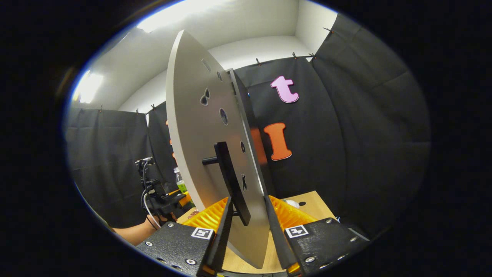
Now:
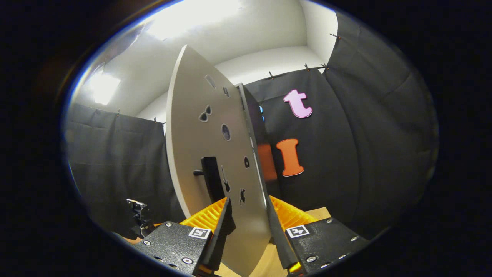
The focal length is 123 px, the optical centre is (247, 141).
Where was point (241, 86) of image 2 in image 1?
[232, 71]
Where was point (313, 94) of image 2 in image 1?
[300, 81]
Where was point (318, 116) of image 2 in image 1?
[305, 102]
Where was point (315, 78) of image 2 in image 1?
[302, 66]
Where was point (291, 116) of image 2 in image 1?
[278, 101]
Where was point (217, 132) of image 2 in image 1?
[217, 116]
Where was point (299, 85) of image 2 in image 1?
[286, 72]
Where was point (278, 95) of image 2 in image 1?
[265, 80]
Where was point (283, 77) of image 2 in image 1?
[270, 64]
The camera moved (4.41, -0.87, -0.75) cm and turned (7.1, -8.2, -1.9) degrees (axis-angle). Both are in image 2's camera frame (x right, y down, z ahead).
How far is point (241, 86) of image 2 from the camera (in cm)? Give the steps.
In image 1: (232, 71)
Lens distortion: too large to triangulate
Estimated depth ≈ 57.8 cm
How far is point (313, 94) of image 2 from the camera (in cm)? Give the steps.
In image 1: (300, 81)
Lens distortion: too large to triangulate
Estimated depth ≈ 100.4 cm
